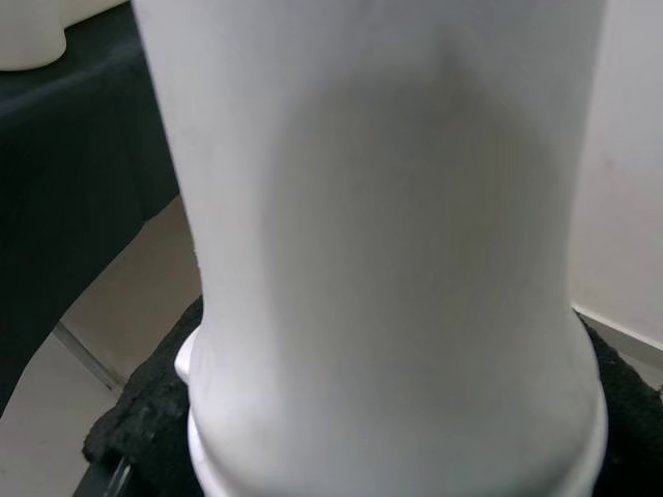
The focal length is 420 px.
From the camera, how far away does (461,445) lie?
0.184 feet

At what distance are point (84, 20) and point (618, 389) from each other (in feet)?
1.08

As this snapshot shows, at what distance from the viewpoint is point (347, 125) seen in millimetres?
46

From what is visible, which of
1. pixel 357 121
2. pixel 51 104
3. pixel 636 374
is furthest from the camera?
pixel 51 104

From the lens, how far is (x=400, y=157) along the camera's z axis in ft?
0.15

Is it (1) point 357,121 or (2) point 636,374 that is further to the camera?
(2) point 636,374

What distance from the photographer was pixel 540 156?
0.207ft

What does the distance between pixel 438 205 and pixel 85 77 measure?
25.5cm

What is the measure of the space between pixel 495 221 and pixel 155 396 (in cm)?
5.5

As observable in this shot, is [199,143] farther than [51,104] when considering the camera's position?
No

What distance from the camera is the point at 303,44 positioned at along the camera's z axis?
1.75 inches

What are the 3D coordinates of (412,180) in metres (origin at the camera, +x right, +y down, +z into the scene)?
(0.009, -0.008, 0.047)

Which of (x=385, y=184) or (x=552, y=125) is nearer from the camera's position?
(x=385, y=184)

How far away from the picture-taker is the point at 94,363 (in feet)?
2.55

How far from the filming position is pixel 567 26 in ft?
0.24

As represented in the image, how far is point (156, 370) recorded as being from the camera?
6.8cm

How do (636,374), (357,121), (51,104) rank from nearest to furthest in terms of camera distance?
(357,121)
(636,374)
(51,104)

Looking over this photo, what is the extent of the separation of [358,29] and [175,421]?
5.9 cm

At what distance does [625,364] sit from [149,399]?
0.07 meters

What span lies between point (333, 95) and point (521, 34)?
2.6cm

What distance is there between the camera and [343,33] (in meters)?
0.04

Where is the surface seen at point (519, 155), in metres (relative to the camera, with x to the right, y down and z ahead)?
(0.026, -0.013, 0.058)

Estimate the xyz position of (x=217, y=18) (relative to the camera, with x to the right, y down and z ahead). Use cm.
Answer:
(-1.3, -2.6, 4.6)
